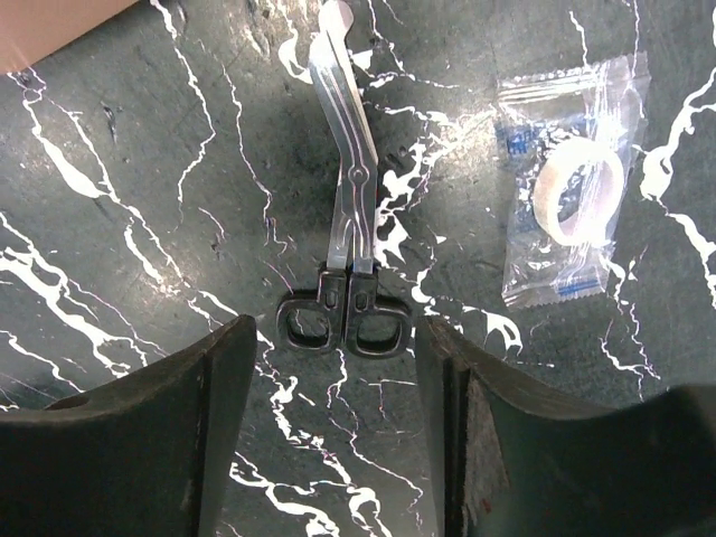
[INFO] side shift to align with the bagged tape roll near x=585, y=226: 93 mm right
